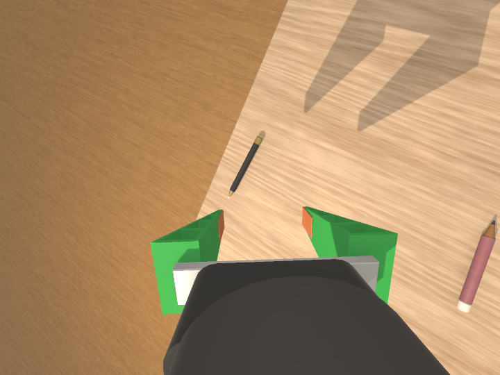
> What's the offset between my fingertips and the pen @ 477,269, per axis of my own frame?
21.7 cm right, then 6.0 cm down, then 1.0 cm forward
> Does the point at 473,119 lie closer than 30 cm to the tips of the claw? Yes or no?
yes
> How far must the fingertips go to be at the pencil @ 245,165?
11.3 cm
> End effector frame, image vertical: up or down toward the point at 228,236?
down
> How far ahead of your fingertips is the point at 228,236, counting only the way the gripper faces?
11.1 cm
